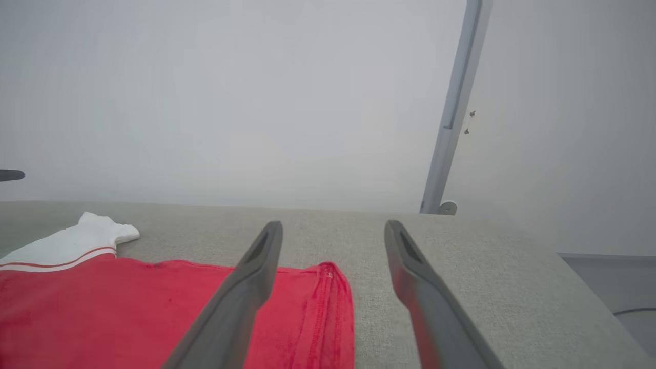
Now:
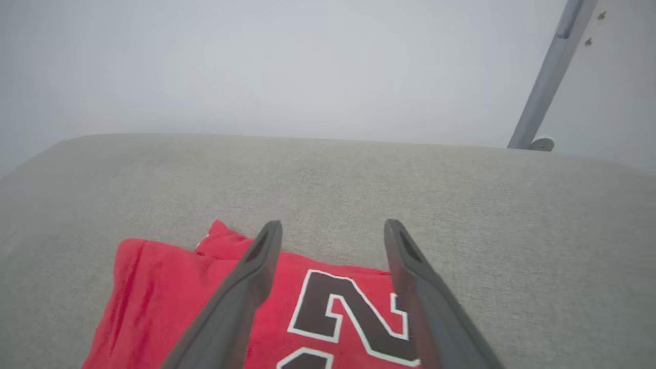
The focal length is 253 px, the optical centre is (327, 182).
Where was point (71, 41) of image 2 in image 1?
out of view
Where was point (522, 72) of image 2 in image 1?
[422, 152]
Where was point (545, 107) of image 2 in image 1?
[444, 179]
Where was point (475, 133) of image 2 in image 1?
[394, 200]
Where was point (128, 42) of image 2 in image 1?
[63, 107]
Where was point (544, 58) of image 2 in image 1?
[436, 142]
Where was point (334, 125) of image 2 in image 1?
[272, 193]
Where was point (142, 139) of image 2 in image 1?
[62, 206]
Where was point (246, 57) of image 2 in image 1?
[188, 130]
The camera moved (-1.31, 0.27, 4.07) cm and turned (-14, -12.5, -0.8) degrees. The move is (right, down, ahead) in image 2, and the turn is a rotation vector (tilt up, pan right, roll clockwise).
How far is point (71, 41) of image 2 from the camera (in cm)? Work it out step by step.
Match in image 1: out of view, so can't triangulate
Estimated depth: about 56.2 cm
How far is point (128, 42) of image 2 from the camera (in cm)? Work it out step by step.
Match in image 1: (63, 107)
Lens distortion: too large to triangulate
Estimated depth: about 53.9 cm
